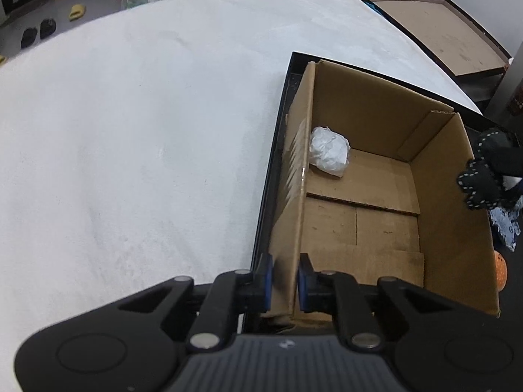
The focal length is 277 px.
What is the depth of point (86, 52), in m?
0.33
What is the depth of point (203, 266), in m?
0.21
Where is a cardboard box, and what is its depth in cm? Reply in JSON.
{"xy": [363, 184], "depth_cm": 26.7}
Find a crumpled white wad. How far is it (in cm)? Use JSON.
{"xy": [329, 151], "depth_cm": 24.5}
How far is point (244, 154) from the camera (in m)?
0.28
